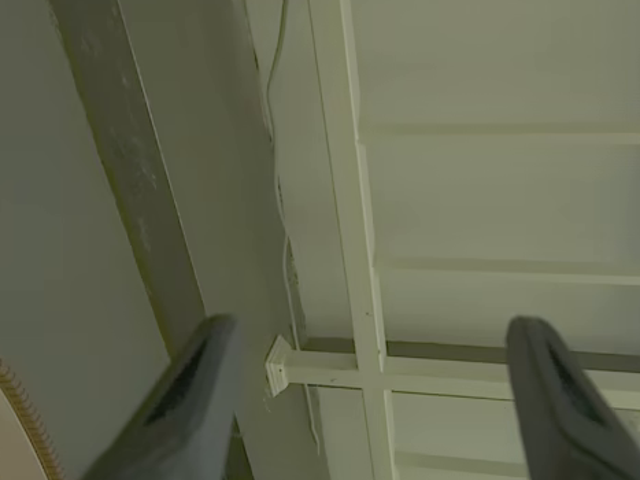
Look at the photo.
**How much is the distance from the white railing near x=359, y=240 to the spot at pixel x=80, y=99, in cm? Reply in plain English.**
36.7 centimetres or so.

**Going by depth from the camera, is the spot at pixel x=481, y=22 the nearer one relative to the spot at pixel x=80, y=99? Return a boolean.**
false

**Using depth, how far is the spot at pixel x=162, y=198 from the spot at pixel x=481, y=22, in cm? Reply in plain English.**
Estimated: 51.2 centimetres.

